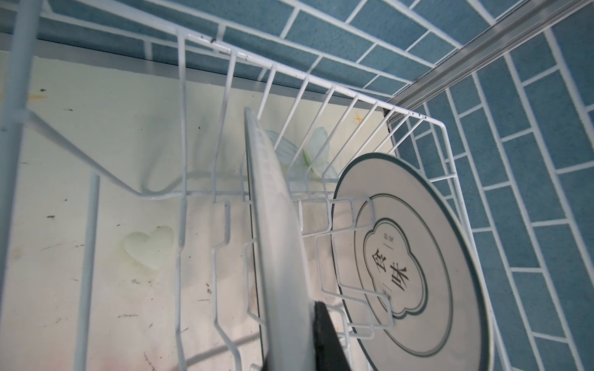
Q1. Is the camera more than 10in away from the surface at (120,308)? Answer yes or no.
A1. no

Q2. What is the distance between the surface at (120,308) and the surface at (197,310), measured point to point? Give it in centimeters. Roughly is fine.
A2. 5cm

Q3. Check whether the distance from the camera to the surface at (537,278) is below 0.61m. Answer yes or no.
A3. yes

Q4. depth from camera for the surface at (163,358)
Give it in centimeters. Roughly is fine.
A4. 16cm

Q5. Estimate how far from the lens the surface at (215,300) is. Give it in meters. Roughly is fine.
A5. 0.17m

